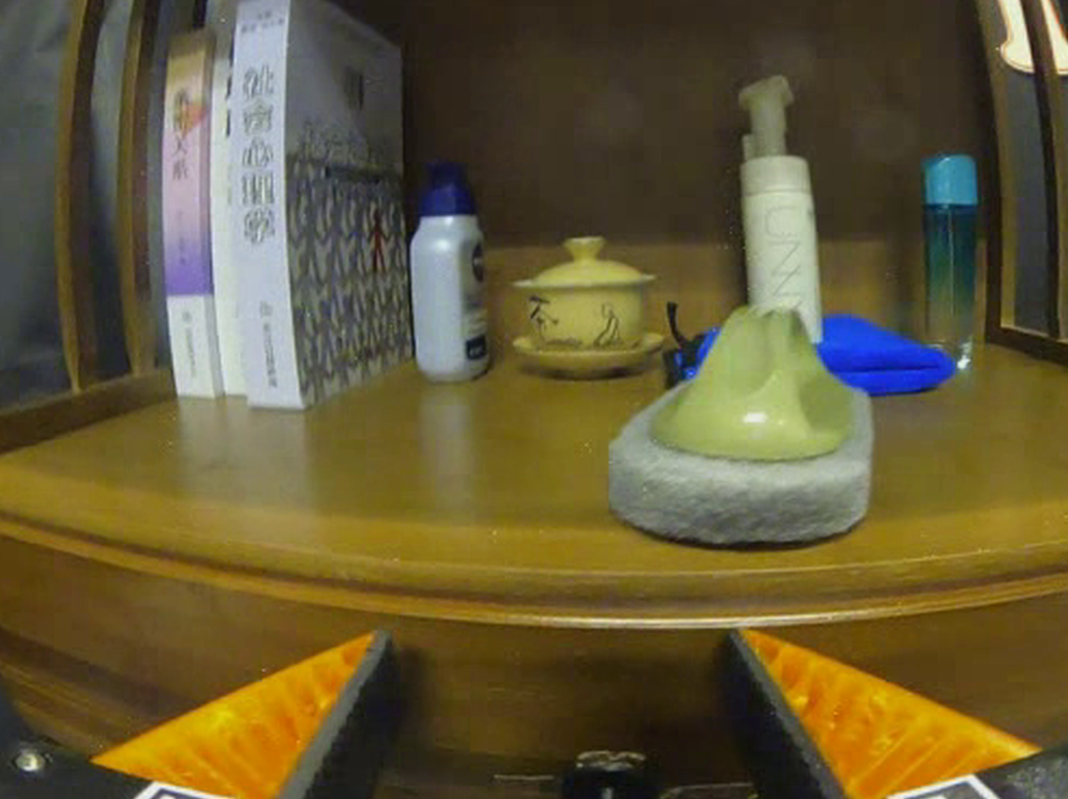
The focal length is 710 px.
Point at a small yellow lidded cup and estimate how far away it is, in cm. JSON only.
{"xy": [585, 297], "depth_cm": 38.9}
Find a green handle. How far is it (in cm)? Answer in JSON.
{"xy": [757, 395], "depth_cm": 18.8}
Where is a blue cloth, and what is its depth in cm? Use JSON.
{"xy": [887, 354], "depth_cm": 33.6}
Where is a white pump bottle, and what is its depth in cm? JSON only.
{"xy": [778, 221], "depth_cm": 40.8}
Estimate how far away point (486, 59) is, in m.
0.492
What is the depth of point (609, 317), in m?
0.392
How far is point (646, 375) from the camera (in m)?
0.394
